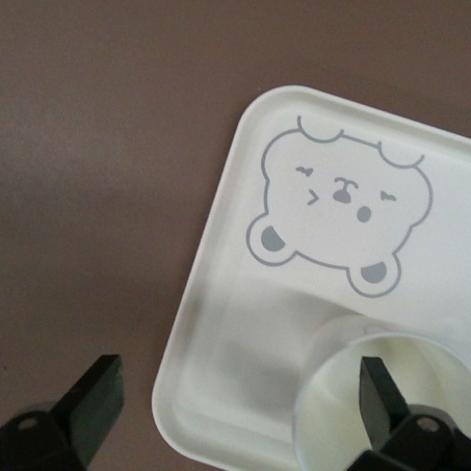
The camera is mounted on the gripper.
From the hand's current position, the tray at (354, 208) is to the right.
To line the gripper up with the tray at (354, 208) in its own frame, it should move 6.2 centimeters right and 6.6 centimeters up.
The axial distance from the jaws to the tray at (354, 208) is 7.9 centimeters.
